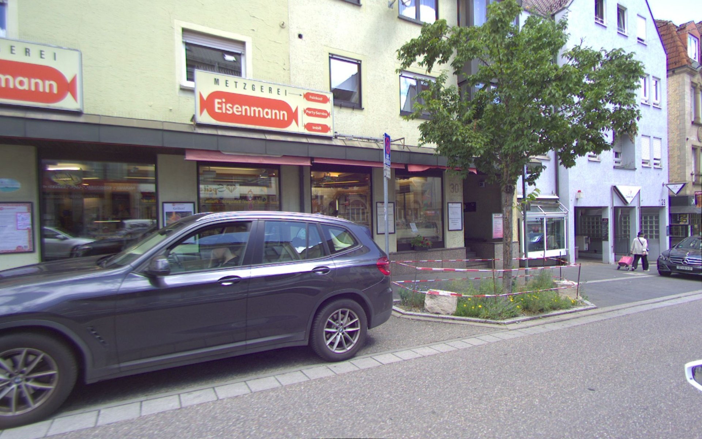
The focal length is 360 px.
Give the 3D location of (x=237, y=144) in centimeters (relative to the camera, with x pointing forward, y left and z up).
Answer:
(736, 237, 153)

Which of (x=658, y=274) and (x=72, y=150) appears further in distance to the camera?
(x=658, y=274)

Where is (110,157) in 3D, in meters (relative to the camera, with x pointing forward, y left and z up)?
(7.20, 4.85, 1.24)

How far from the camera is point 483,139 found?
7.05m

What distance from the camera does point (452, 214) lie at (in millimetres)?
11740

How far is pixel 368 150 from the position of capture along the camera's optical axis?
8.88 m

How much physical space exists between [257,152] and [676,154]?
971 inches

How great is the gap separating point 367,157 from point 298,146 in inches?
71.6

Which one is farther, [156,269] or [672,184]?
[672,184]

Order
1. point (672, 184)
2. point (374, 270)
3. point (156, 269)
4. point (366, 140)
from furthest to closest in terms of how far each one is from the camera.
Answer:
point (672, 184) → point (366, 140) → point (374, 270) → point (156, 269)

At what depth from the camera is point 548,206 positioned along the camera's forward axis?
15099 mm

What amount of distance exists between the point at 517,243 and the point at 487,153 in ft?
22.9

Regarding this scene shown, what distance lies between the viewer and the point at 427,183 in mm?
12282

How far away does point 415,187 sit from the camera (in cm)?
1287

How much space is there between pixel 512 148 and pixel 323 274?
458 cm

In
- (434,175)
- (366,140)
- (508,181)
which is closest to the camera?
(508,181)

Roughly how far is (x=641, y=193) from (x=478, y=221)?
33.7 feet

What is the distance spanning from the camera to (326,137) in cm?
853

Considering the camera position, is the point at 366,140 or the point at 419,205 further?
the point at 419,205

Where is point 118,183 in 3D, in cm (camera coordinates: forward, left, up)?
(1233, 805, 128)

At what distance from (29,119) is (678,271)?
1915 cm

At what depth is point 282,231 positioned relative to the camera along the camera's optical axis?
547cm

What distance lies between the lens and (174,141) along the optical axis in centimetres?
677
